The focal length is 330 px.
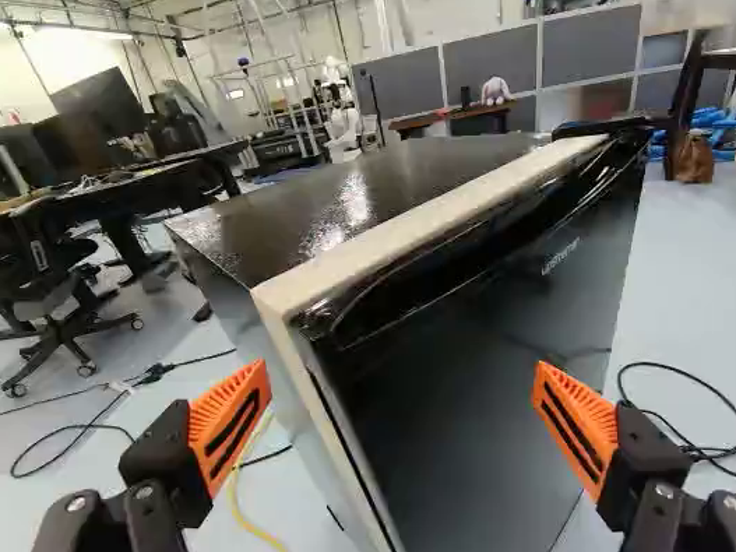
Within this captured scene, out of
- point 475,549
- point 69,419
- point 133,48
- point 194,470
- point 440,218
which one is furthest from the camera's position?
point 133,48

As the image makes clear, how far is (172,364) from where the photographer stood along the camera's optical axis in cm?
165.8

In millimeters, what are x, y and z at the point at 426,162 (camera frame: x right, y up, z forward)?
(78, 147, 445)

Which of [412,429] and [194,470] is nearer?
[194,470]

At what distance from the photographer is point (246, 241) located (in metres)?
0.309

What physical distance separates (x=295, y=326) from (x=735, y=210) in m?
2.690

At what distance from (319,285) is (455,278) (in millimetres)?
87

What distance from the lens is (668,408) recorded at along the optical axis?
0.855 m

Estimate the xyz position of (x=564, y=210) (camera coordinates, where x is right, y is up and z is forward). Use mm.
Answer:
(173, 57, 282)

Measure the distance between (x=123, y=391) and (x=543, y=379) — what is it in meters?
1.877

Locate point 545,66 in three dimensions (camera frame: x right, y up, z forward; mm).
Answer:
(1604, 1888, 2987)

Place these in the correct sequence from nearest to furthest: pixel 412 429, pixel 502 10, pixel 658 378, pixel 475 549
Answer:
1. pixel 412 429
2. pixel 475 549
3. pixel 658 378
4. pixel 502 10

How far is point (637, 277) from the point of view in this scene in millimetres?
1426

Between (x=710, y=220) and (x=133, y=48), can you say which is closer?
(x=710, y=220)

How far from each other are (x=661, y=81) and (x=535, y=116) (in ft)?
3.843

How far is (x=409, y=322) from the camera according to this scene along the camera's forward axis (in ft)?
0.627

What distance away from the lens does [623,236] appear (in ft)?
1.295

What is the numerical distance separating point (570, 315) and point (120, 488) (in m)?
1.395

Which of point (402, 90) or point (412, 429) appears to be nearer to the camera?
point (412, 429)

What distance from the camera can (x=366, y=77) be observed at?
2963 millimetres

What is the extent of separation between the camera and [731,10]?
2553 millimetres

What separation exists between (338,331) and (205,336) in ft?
6.132

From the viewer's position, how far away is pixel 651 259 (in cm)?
152.2
